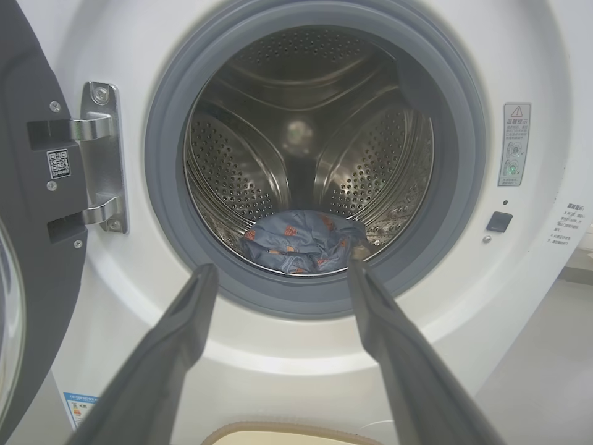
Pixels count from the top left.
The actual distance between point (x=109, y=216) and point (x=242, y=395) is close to 285 millimetres.
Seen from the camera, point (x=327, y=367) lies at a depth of 384 millimetres.
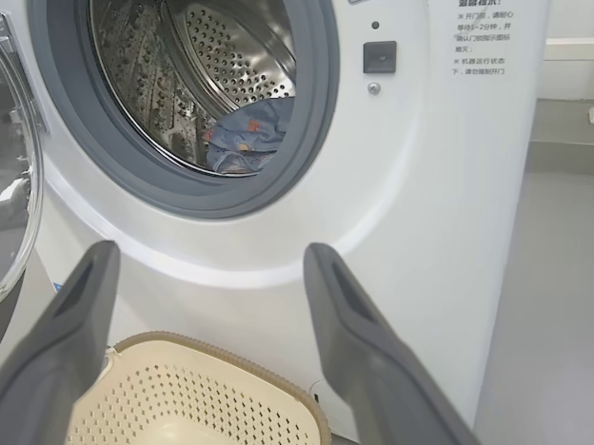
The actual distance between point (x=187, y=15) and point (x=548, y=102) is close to 921 millimetres.
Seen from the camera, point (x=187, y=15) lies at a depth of 770 millimetres.
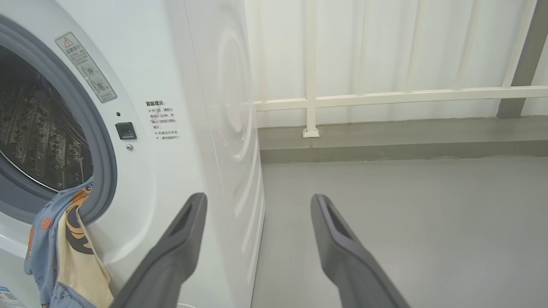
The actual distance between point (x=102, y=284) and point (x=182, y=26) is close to 410 millimetres.
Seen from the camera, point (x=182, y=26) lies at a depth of 273 millimetres.
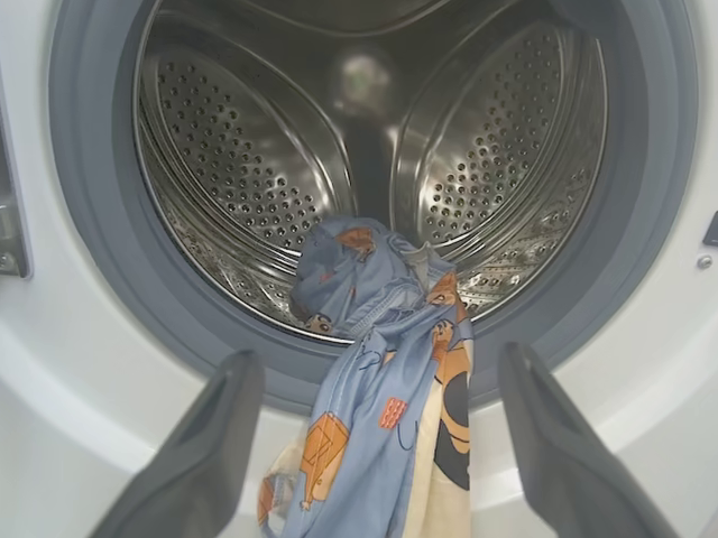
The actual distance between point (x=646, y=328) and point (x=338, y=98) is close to 410 millimetres.
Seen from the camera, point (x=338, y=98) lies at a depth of 609 millimetres.
